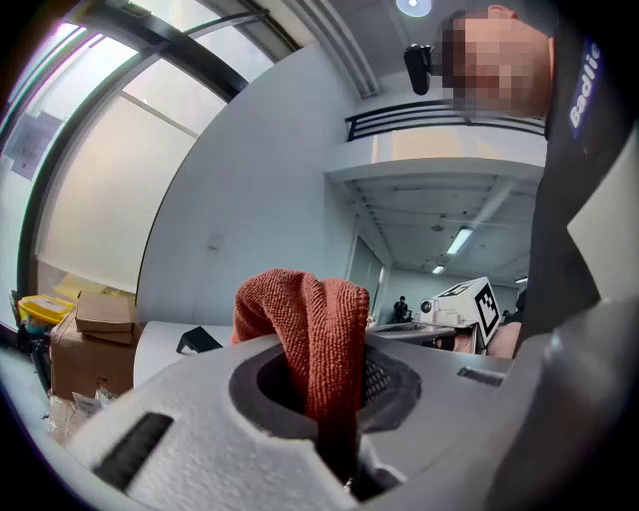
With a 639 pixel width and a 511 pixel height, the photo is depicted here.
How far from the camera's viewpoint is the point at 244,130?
800mm

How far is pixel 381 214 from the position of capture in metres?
2.59

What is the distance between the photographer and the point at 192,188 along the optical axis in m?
0.64

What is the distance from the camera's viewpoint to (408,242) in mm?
3356

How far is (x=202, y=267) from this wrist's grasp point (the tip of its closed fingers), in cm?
95.1

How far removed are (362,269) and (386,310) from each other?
2.12 metres

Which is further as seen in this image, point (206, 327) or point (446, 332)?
point (206, 327)

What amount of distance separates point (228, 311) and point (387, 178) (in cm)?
213.4

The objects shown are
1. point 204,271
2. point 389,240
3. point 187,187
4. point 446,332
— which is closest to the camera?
point 446,332

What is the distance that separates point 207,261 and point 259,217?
1.543 ft

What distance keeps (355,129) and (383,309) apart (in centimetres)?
476.7

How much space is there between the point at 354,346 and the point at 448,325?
5.71 inches

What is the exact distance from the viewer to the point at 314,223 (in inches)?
60.86

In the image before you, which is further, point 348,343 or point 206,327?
point 206,327

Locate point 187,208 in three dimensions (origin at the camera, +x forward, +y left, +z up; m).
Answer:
(0.640, 0.725, 0.255)

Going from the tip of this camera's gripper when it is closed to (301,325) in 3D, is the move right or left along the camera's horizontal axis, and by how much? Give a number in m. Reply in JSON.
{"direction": "left", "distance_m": 0.018}

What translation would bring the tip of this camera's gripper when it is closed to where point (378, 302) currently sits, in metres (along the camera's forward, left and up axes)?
(4.508, -1.900, -1.528)

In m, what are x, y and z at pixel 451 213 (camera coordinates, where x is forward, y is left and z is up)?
(1.774, -1.948, 0.621)

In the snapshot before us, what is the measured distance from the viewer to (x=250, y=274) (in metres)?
1.02

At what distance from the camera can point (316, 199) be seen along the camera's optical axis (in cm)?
152.5

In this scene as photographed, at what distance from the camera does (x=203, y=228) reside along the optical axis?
2.400 feet

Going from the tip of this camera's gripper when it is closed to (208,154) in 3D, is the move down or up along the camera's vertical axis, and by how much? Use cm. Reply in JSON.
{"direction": "up", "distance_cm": 64.8}

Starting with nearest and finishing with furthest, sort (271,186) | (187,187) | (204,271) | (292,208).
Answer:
(187,187), (204,271), (271,186), (292,208)

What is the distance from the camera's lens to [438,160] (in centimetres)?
92.1

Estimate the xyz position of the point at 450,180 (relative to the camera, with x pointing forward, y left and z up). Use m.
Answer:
(1.259, -1.448, 0.833)

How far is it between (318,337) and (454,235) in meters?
3.41

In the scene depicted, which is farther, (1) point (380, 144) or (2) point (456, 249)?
(2) point (456, 249)
